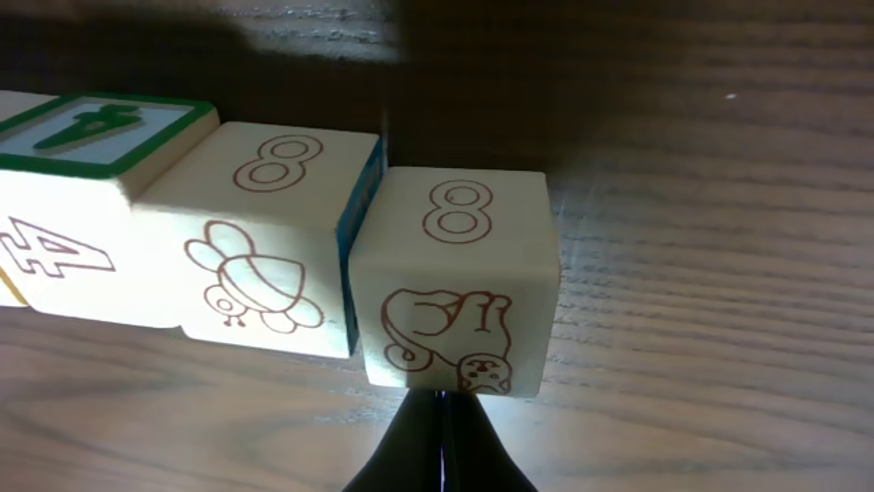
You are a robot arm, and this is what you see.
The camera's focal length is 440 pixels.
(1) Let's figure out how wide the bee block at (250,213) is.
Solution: 0.031 m
